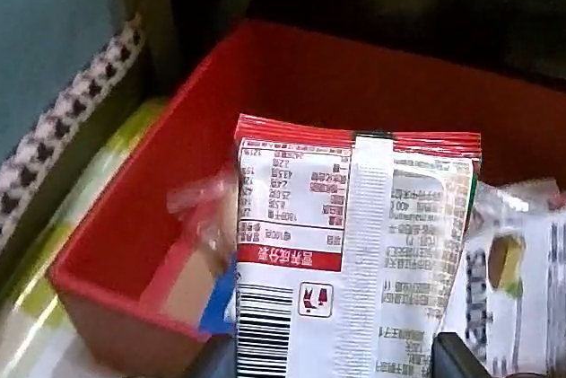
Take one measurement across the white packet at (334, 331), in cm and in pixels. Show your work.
True size ≈ 4.7 cm
Endpoints: (237, 326), (433, 337)
Size in pixels = sqrt((433 - 237)^2 + (337 - 326)^2) = 196 px
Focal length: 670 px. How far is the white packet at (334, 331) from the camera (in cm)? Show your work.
Depth = focal length * true size / size in pixels = 670 * 4.7 / 196 = 16.1 cm
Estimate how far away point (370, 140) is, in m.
0.167
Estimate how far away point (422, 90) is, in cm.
35.3
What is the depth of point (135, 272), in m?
0.312
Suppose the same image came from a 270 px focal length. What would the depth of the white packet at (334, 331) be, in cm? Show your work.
Depth = focal length * true size / size in pixels = 270 * 4.7 / 196 = 6.5 cm
